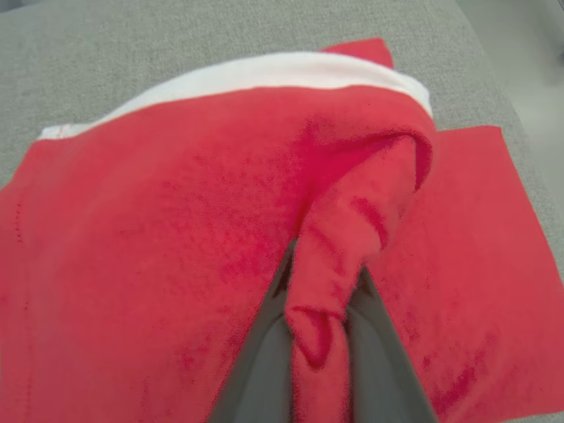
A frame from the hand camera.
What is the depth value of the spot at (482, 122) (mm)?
187 mm
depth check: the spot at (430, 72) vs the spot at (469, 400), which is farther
The spot at (430, 72)
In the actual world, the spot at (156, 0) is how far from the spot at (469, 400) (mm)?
266 mm
